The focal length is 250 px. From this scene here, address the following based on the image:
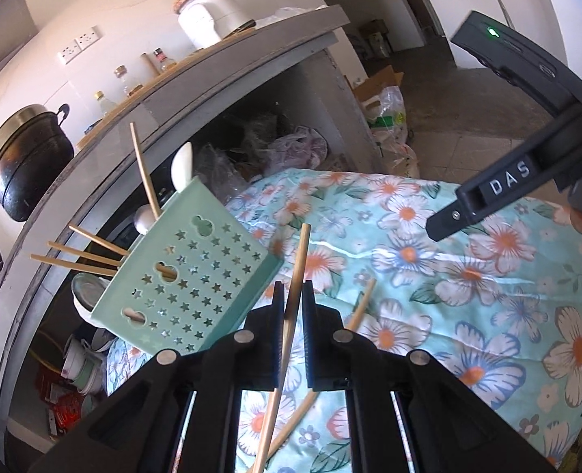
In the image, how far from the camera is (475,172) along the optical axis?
2.609 ft

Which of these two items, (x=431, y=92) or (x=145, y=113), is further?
(x=431, y=92)

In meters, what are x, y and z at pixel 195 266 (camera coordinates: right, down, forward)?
(-0.094, 0.030, 0.231)

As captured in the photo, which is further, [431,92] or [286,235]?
[431,92]

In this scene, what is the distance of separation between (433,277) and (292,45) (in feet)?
1.678

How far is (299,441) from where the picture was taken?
0.137 m

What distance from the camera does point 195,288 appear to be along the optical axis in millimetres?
232

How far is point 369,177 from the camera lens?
329 mm

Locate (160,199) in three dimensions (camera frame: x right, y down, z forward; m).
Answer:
(-0.442, -0.122, 0.756)

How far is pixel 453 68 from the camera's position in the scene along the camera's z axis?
166.4cm

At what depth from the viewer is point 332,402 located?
0.150 m

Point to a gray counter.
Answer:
(227, 63)

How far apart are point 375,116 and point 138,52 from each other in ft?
3.054

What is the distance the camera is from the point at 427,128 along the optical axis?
1.187 m

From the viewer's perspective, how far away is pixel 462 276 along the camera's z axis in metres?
0.165

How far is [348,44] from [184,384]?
5.712 ft

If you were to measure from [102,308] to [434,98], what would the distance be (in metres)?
2.061

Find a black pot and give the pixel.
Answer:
[28, 160]

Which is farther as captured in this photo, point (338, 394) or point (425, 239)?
point (425, 239)

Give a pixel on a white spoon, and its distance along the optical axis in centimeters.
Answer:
(182, 164), 21.8 centimeters
